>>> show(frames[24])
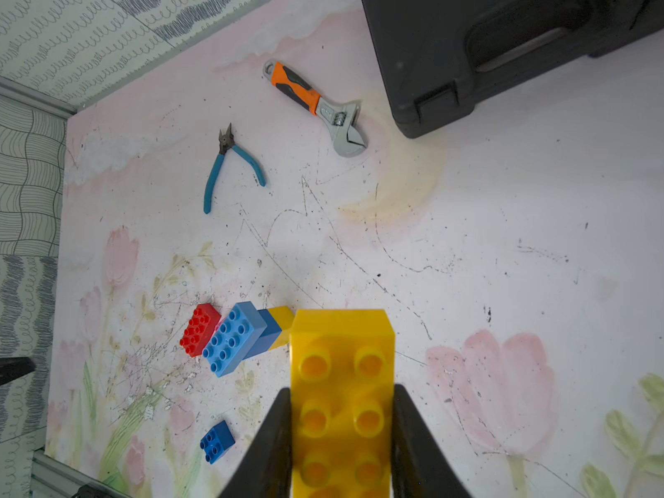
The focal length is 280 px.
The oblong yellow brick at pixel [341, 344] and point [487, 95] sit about 256 mm from each other.
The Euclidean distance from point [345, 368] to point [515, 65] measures 261 mm.
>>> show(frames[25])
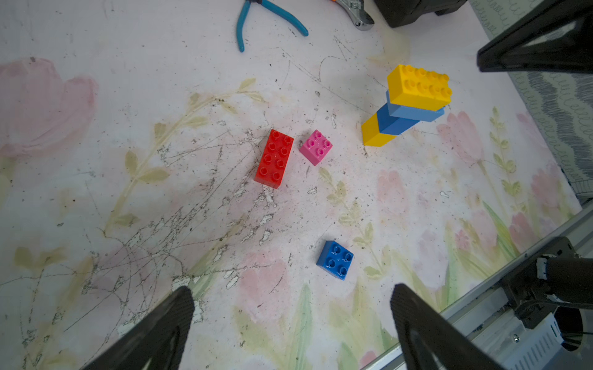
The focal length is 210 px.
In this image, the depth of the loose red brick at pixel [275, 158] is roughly 257 mm.
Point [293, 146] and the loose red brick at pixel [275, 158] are 44 mm apart.
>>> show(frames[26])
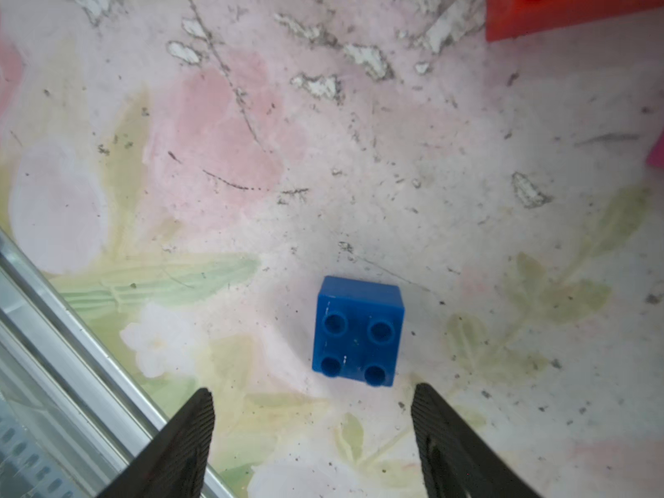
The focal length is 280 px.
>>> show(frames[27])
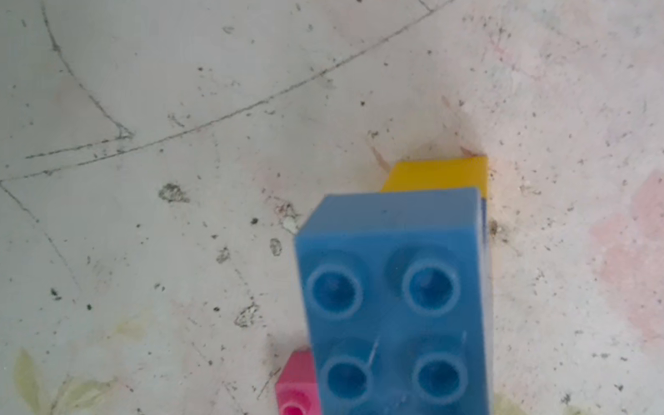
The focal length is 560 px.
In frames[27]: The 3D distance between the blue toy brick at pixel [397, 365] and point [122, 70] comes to 149 mm.
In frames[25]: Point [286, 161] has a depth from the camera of 260 mm.
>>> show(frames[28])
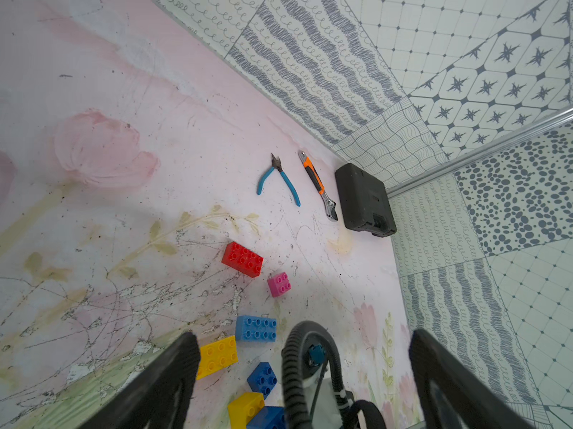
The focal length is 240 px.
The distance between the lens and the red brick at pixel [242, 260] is 397 mm.
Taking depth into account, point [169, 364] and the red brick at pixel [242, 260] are 319 mm apart.
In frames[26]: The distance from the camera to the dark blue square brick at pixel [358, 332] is 104 mm.
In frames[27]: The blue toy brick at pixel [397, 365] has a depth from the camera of 100 mm.
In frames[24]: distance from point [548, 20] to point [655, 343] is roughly 243 mm
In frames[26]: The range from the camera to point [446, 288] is 117 mm.
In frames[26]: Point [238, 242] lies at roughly 123 mm from the camera.
